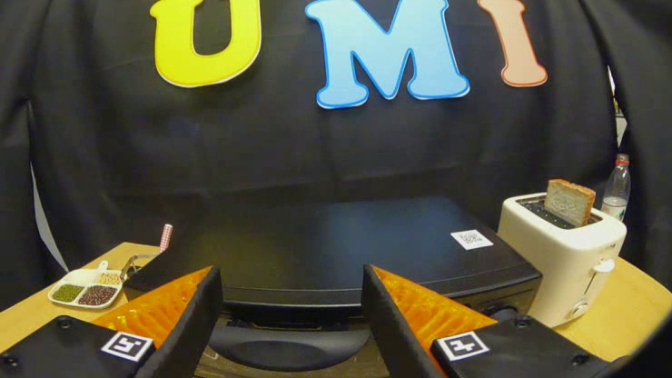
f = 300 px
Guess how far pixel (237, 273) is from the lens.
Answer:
The depth is 21.6cm.
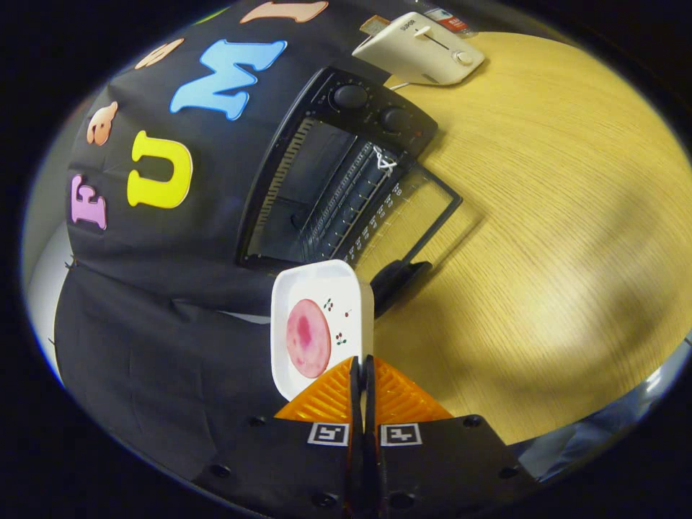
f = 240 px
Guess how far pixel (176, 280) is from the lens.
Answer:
The depth is 89.7cm.
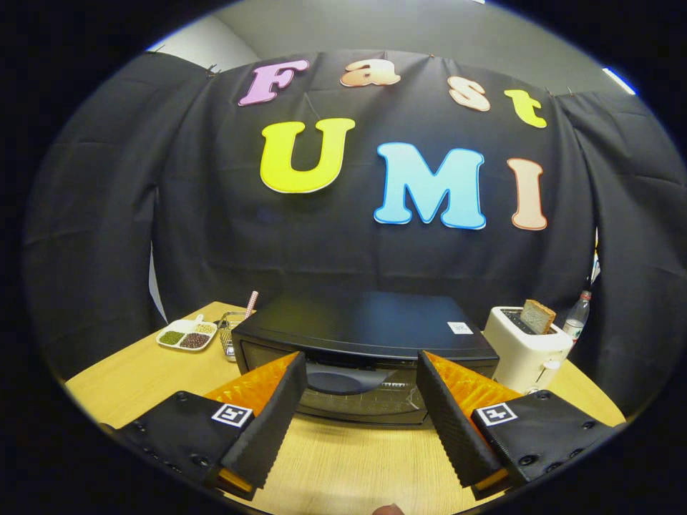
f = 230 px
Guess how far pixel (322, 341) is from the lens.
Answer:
The depth is 23.8cm.
